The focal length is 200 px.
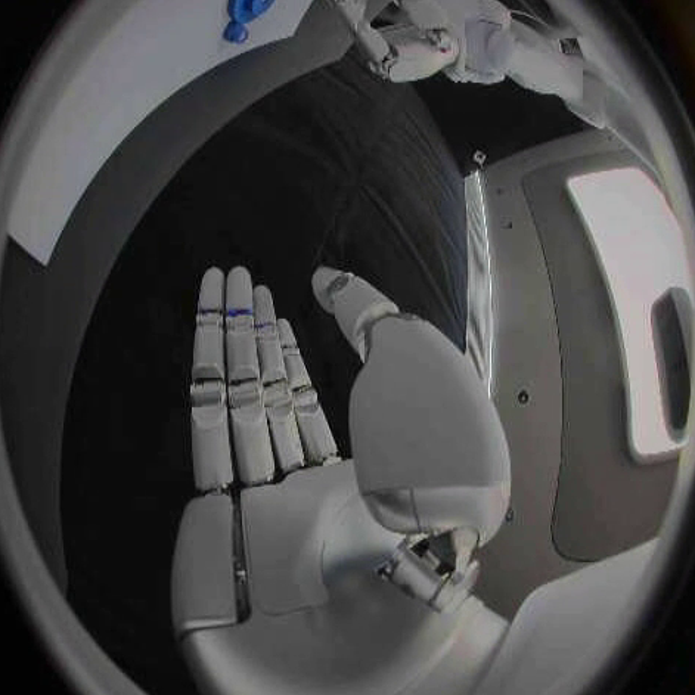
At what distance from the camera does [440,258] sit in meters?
1.54

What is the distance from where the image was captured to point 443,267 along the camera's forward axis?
158.5 cm

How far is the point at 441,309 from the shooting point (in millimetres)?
1527

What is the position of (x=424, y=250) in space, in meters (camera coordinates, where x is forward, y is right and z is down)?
(1.343, 0.569, -0.574)

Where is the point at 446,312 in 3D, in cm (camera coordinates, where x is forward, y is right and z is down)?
(159.7, 85.8, -24.5)

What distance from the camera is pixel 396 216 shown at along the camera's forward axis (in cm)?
110.8

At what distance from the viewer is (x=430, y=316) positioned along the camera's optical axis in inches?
54.26

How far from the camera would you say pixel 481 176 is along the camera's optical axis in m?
2.27

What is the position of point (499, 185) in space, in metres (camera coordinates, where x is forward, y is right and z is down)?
(1.976, 2.166, -1.834)

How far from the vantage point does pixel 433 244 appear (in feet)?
4.78

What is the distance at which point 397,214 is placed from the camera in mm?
1124

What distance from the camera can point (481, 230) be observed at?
214.6 centimetres
